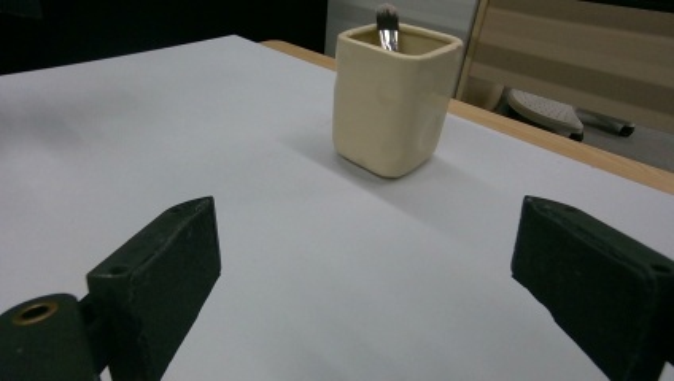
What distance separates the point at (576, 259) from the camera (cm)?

About 7.7 centimetres.

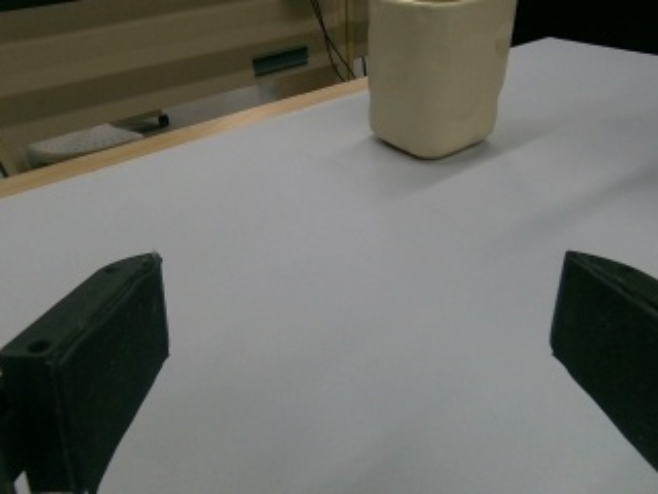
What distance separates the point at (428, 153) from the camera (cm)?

About 33.3 centimetres.

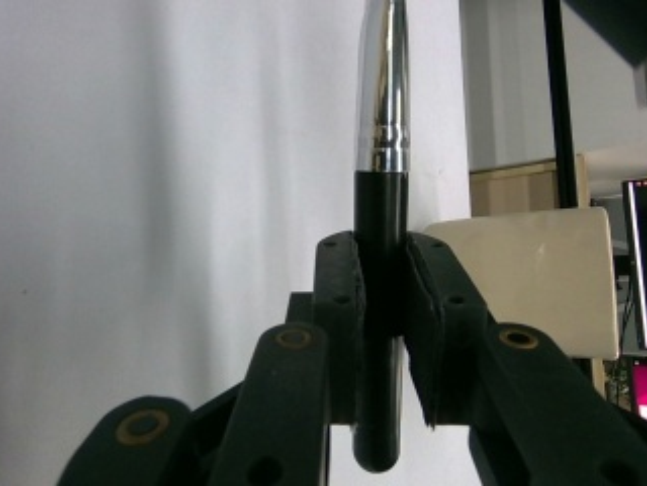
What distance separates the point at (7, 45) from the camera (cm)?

About 8.8 centimetres.

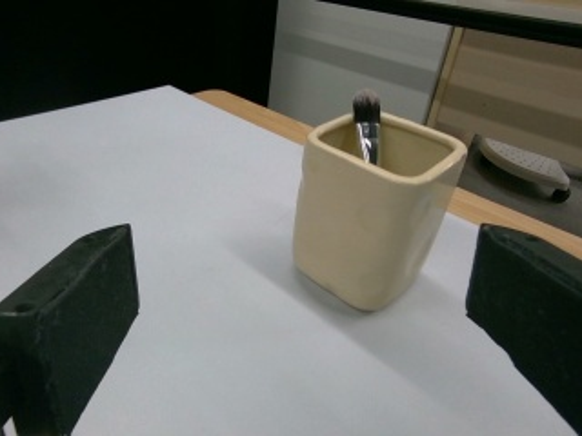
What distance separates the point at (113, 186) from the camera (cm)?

About 37.1 centimetres.

